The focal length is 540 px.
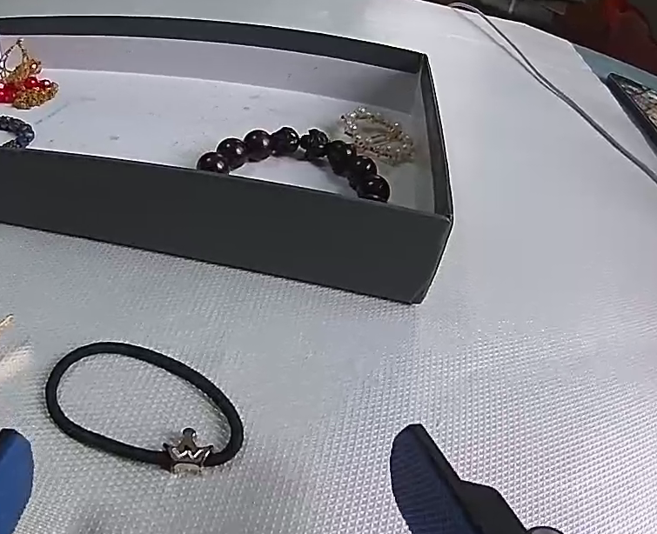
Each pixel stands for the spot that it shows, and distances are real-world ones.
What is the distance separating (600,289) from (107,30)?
12.46 inches

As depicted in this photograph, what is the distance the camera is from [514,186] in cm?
27.9

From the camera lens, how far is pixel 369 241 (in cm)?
18.0

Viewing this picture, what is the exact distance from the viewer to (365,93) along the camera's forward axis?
0.312m

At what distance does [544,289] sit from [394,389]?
94mm

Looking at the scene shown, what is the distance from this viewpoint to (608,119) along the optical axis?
1.284 feet

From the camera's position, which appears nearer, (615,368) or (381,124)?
(615,368)

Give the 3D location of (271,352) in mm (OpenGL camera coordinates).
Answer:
(-18, -28, -173)

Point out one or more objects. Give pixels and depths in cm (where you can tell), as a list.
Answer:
- black bead bracelet (291, 144)
- gold pearl brooch (379, 133): 27.4 cm
- round table (519, 390): 17.8 cm
- black hair tie (144, 403)
- cable (562, 94)
- dark tray (144, 216): 18.5 cm

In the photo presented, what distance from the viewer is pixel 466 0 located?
1.044 meters

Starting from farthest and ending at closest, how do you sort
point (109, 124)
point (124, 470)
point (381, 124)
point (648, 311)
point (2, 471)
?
point (381, 124), point (109, 124), point (648, 311), point (124, 470), point (2, 471)

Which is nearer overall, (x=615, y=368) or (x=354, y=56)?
(x=615, y=368)

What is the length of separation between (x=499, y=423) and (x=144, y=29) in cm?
29.1

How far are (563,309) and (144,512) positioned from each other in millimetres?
180

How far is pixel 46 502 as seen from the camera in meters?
0.119

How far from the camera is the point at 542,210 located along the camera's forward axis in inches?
10.53

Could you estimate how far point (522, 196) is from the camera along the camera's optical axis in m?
0.275

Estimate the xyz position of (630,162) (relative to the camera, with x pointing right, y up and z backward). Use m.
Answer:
(0.224, 0.077, -0.341)
